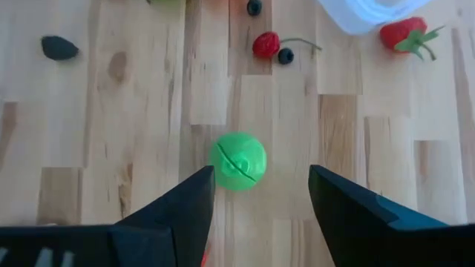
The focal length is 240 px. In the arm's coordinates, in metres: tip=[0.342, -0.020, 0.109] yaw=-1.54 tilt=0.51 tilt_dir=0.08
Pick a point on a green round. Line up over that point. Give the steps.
Green round: at (238, 156)
Spot straight below the gripper: (258, 173)
Offset right in the image ≈ -0.015 m
Offset up in the image ≈ 0.011 m
Image right, in the arm's axes = (cos(yaw), sin(yaw)) = (cos(-1.54), sin(-1.54)) = (0.031, -1.000)
Image up, in the arm's axes = (-sin(yaw), cos(yaw)) = (1.000, 0.031)
Move = offset right × image right + offset up × image up = -0.015 × (0.031, -1.000) + 0.011 × (1.000, 0.031) = (0.011, 0.015) m
Target = tip + move = (0.342, -0.020) + (0.011, 0.015) = (0.353, -0.005) m
Length of the move = √(0.011² + 0.015²) = 0.019 m
Lined up already (within 0.02 m)? 0.019 < 0.02, so yes
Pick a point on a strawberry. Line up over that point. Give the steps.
Strawberry: at (403, 34)
Spot straight below the gripper: (258, 173)
Offset right in the image ≈ 0.134 m
Offset up in the image ≈ 0.126 m
Image right, in the arm's axes = (cos(yaw), sin(yaw)) = (cos(-1.54), sin(-1.54)) = (0.031, -1.000)
Image up, in the arm's axes = (-sin(yaw), cos(yaw)) = (1.000, 0.031)
Move = offset right × image right + offset up × image up = 0.134 × (0.031, -1.000) + 0.126 × (1.000, 0.031) = (0.130, -0.130) m
Target = tip + move = (0.342, -0.020) + (0.130, -0.130) = (0.472, -0.150) m
Length of the move = √(0.130² + (-0.130)²) = 0.184 m
Lined up already (within 0.02 m)? 0.184 ≥ 0.02, so no
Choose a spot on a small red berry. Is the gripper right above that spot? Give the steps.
Small red berry: at (266, 45)
Spot straight below the gripper: (258, 173)
Offset right in the image ≈ 0.009 m
Offset up in the image ≈ 0.117 m
Image right, in the arm's axes = (cos(yaw), sin(yaw)) = (cos(-1.54), sin(-1.54)) = (0.031, -1.000)
Image up, in the arm's axes = (-sin(yaw), cos(yaw)) = (1.000, 0.031)
Move = offset right × image right + offset up × image up = 0.009 × (0.031, -1.000) + 0.117 × (1.000, 0.031) = (0.117, -0.005) m
Target = tip + move = (0.342, -0.020) + (0.117, -0.005) = (0.459, -0.025) m
Length of the move = √(0.117² + (-0.005)²) = 0.117 m
Lined up (within 0.02 m)? 0.117 ≥ 0.02, so no
